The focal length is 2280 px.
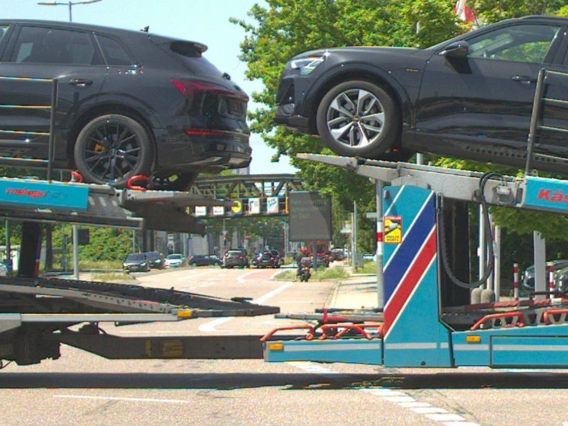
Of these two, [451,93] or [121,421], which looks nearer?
[121,421]

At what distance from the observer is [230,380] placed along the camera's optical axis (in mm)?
22538

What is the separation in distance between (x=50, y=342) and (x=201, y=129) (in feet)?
8.37

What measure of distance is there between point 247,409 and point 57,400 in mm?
1991

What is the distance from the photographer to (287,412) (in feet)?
59.8

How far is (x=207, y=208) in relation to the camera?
2357cm

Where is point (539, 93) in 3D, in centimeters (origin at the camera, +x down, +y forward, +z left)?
(-109, 2085, -234)

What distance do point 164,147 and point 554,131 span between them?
371 cm

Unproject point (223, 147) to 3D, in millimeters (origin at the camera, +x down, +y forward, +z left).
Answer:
(-611, 21571, 568)

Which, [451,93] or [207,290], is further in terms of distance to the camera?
[207,290]

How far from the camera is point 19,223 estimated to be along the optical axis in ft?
71.0

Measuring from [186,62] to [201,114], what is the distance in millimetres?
547

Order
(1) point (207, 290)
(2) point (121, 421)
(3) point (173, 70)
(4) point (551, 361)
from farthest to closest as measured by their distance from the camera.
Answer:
(1) point (207, 290)
(3) point (173, 70)
(4) point (551, 361)
(2) point (121, 421)

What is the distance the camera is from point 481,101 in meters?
21.0

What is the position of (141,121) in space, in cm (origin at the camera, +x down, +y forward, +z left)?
(-87, 2179, 135)

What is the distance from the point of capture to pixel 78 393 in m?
20.8

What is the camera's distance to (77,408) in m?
19.0

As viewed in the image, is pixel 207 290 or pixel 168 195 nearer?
pixel 168 195

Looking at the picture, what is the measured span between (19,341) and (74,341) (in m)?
0.74

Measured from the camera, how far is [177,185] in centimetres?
2149

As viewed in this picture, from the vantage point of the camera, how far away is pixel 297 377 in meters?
22.8

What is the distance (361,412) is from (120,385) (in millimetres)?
4211

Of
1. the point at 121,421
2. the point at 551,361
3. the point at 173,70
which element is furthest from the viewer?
the point at 173,70
